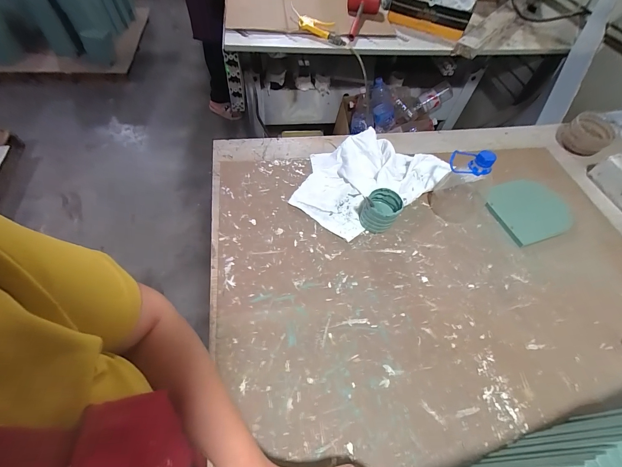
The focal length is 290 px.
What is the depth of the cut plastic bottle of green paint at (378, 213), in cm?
54.1
